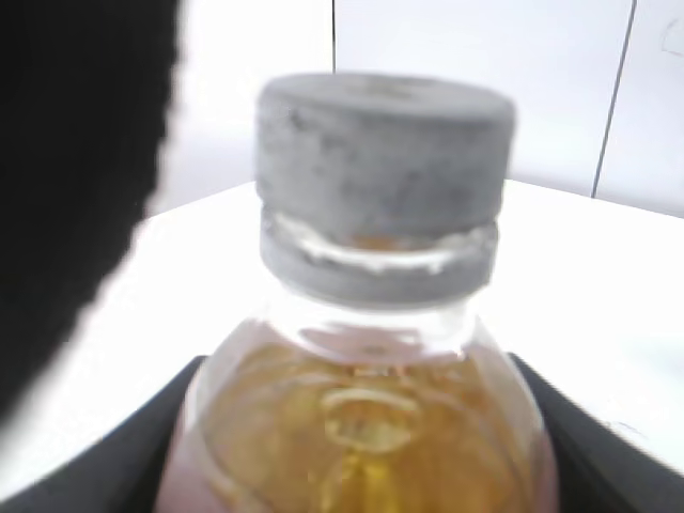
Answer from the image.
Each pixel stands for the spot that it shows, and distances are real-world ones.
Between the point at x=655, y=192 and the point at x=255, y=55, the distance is 49 cm.
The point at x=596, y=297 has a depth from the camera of 37 cm.
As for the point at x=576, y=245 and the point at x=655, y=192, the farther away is the point at x=655, y=192.
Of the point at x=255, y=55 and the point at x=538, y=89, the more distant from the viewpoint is the point at x=255, y=55.
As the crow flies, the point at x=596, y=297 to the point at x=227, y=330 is 26 cm.
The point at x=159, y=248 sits 46 cm from the camera.
